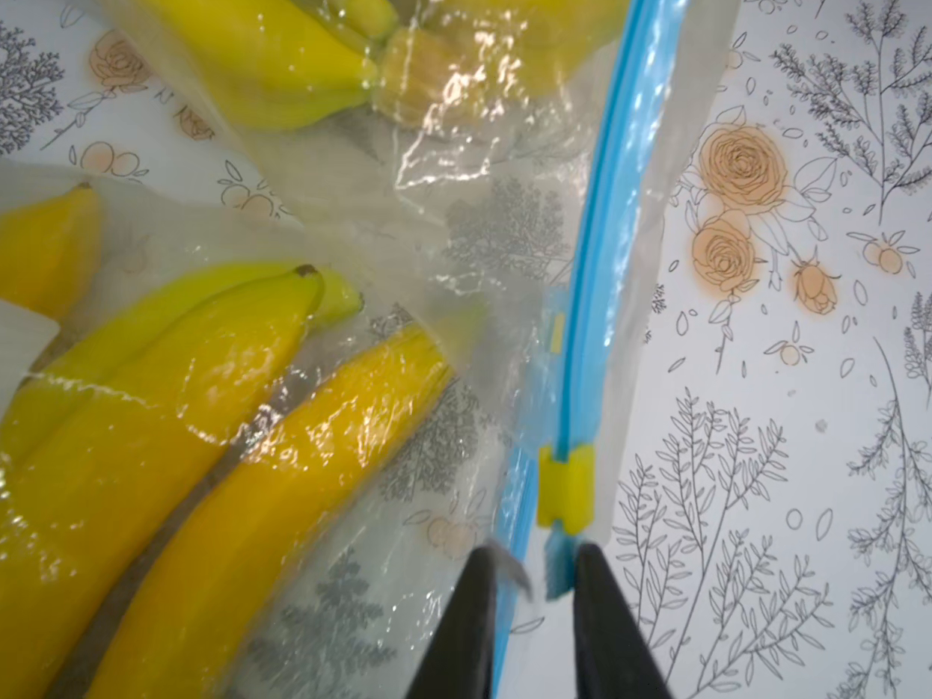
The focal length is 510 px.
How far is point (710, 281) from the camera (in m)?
0.20
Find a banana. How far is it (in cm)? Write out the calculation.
Pixel: (238, 546)
Opposite edges: (203, 501), (295, 567)
Size in the image = sqrt((295 - 203)**2 + (567 - 501)**2) = 113 px
Real size ~ 2.9 cm
Depth = focal length * real size / size in the image = 510 * 2.9 / 113 = 13.1 cm
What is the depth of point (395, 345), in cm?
15.9
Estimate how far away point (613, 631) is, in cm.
7.2
